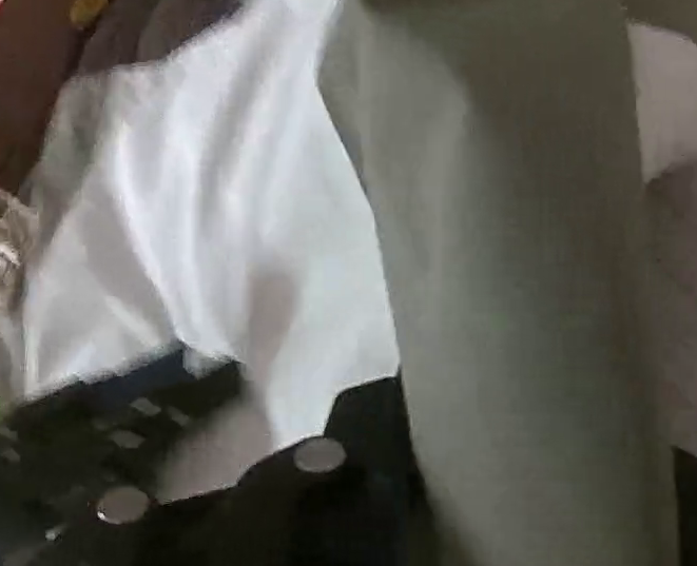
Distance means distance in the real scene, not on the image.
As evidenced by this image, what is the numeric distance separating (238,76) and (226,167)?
54mm

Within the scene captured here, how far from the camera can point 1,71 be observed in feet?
8.167

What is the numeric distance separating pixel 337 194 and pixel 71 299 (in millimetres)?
208

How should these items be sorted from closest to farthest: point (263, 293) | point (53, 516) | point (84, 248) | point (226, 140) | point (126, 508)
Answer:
point (126, 508), point (53, 516), point (263, 293), point (226, 140), point (84, 248)

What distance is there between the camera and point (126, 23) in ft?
7.481

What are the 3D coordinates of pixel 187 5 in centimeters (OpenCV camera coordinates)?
(-50.9, -79.4, 177.2)

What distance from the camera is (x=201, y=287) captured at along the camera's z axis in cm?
33.0

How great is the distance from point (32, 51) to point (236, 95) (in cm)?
278.3

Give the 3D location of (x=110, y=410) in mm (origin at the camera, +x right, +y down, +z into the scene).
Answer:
(-111, 62, 284)

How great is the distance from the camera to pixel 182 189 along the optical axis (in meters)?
0.361

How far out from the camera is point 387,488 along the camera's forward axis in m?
0.088

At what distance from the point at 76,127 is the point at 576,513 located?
18.43 inches

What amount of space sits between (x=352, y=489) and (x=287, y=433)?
161 mm

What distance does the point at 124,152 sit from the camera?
0.425m

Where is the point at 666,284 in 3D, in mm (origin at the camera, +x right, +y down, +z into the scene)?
(95, 3, 179)

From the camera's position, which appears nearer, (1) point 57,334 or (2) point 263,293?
(2) point 263,293

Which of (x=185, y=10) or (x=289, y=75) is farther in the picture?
(x=185, y=10)

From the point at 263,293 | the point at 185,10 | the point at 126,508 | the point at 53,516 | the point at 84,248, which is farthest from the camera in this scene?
the point at 185,10

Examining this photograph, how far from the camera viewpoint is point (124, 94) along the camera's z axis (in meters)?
0.448

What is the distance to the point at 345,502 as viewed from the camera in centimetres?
8.7

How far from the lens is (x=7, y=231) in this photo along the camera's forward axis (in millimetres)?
1474

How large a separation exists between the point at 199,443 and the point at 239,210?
0.119 m

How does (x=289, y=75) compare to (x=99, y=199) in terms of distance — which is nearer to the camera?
(x=289, y=75)
